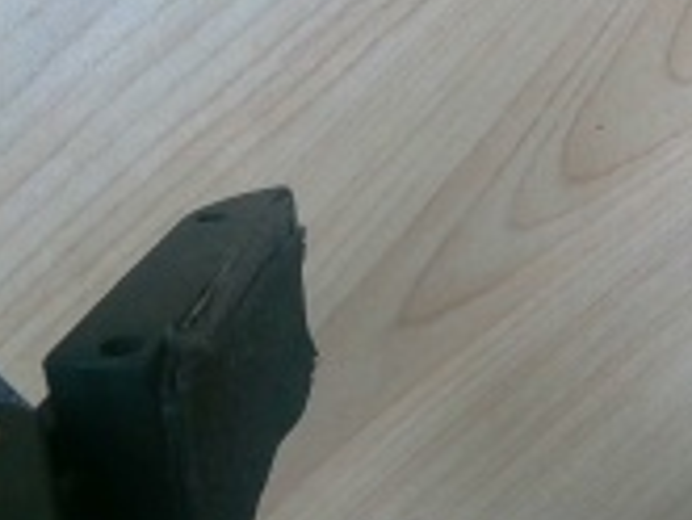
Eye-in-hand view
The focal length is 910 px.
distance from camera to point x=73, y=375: 3.0 inches
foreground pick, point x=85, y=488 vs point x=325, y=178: point x=85, y=488
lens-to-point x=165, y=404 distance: 3.0 inches
